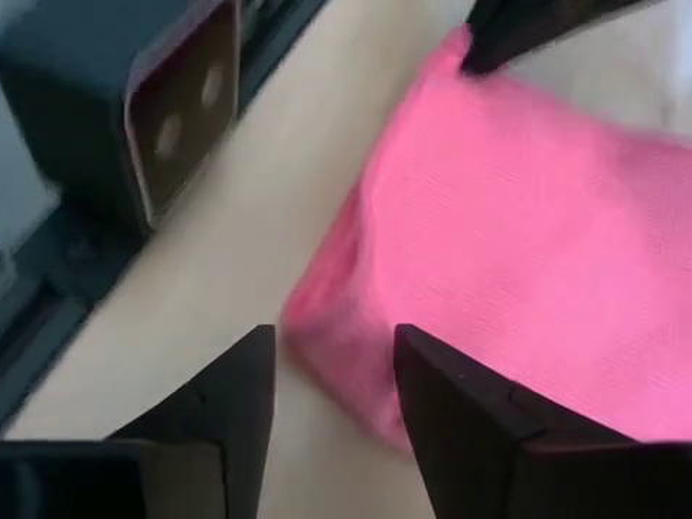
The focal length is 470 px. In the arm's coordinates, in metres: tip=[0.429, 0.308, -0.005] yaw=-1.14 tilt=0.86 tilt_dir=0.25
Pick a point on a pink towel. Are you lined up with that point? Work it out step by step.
Pink towel: pixel (547, 232)
Where the gripper would land, going straight down: (341, 343)
Gap right in the image ≈ 0.068 m
Gap up in the image ≈ 0.041 m
Image right, in the arm's axes = (cos(yaw), sin(yaw)) = (cos(-1.14), sin(-1.14)) = (0.418, -0.909)
Image up, in the arm's axes = (-sin(yaw), cos(yaw)) = (0.909, 0.418)
Move = gap right × image right + gap up × image up = 0.068 × (0.418, -0.909) + 0.041 × (0.909, 0.418) = (0.066, -0.045) m
New position = tip + move = (0.429, 0.308) + (0.066, -0.045) = (0.495, 0.263) m
Distance to move = √(0.066² + (-0.045)²) = 0.080 m
Lined up (within 0.02 m)? 0.080 ≥ 0.02, so no
